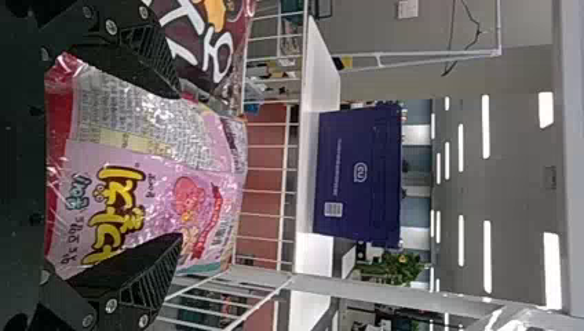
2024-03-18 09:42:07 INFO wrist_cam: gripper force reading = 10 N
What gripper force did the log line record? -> The log line recorded a gripper force of 10 N.
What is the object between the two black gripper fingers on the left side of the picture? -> It is a shiny pink snack bag with Korean lettering on it.
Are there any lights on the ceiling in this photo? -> Yes, there are several bright strip lights on the ceiling.
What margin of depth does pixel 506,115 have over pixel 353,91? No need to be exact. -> Pixel 506,115 is 122 cm farther back.
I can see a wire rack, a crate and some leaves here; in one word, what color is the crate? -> Blue.
